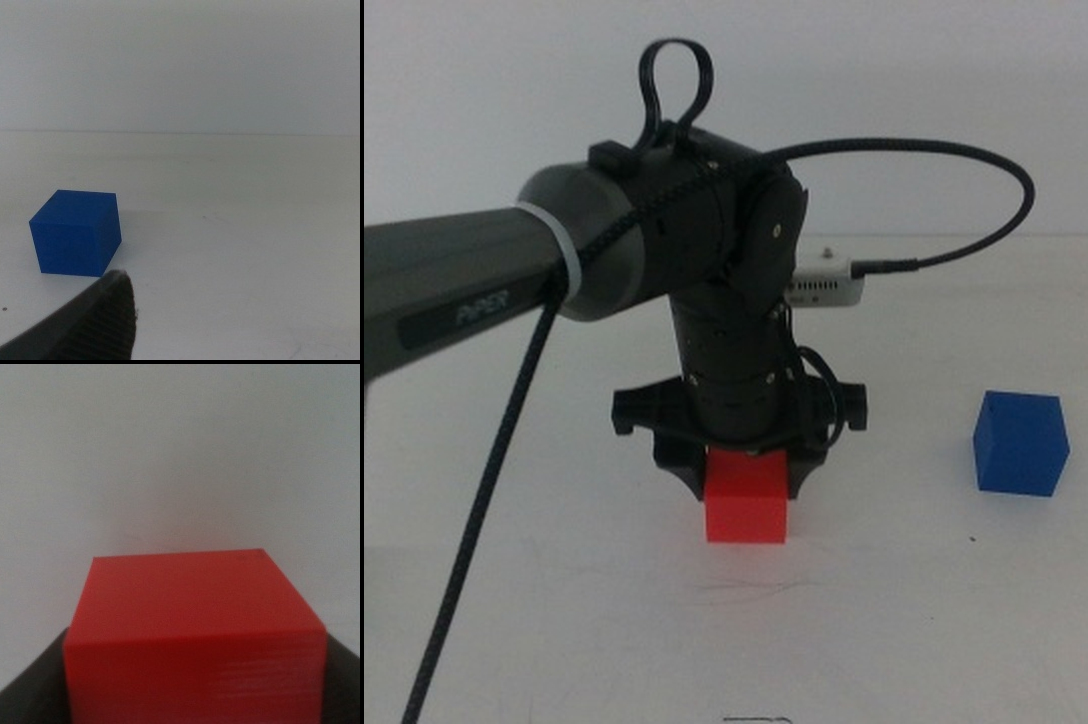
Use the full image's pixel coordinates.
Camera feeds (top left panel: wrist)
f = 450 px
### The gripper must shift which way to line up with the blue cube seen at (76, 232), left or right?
To center on the blue cube seen at (76, 232), the arm must translate left.

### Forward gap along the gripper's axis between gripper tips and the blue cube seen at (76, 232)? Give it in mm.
The gripper's remaining advance to be level with the blue cube seen at (76, 232) is 214 mm.

